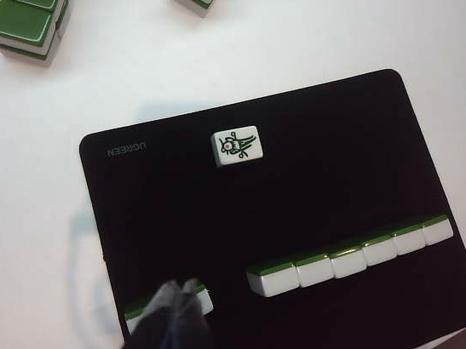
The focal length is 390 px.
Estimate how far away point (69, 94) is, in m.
0.373
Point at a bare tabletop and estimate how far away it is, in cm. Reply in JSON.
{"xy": [318, 18], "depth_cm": 45.3}
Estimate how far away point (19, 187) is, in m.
0.346
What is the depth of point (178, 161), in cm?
37.8
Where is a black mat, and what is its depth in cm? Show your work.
Location: (360, 135)
Opposite edges: (108, 272), (446, 198)
Apparent size = √((446 − 108)² + (272 − 198)²) = 346 px
Actual size ≈ 36.6 cm
Depth = focal length × actual size / apparent size = 390 × 36.6 / 346 = 41.3 cm
